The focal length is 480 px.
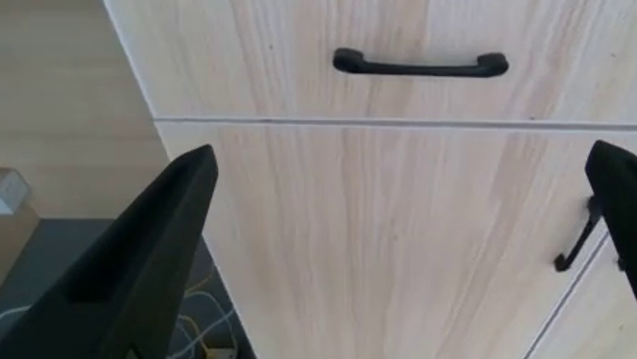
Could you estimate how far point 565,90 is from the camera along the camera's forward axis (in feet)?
1.26

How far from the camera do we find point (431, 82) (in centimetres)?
38.8

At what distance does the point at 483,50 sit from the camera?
0.36 meters

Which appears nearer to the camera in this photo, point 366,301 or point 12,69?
point 366,301

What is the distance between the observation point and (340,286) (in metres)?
0.66

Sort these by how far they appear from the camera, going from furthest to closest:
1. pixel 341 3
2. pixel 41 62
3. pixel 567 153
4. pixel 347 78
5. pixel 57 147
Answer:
pixel 57 147, pixel 41 62, pixel 567 153, pixel 347 78, pixel 341 3

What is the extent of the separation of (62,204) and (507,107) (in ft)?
4.31

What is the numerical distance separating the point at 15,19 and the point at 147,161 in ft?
1.30

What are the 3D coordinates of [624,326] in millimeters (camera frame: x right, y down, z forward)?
(464, 224, 683)

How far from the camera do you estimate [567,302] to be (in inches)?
25.52

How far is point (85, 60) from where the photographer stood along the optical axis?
100.1 centimetres

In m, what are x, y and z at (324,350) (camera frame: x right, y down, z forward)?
(0.010, 0.291, 0.817)

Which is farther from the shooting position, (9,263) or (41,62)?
(9,263)

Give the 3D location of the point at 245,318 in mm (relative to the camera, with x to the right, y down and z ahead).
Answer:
(-111, 212, 745)

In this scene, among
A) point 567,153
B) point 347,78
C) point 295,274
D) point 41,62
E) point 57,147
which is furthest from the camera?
point 57,147

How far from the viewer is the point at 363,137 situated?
17.57 inches

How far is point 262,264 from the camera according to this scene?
2.076ft

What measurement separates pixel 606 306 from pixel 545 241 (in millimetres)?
187

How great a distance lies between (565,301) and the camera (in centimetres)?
64.7

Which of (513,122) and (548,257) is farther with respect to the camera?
(548,257)

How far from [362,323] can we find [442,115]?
422mm

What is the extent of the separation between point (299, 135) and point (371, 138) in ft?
0.22

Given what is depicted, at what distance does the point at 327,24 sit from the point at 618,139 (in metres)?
0.30
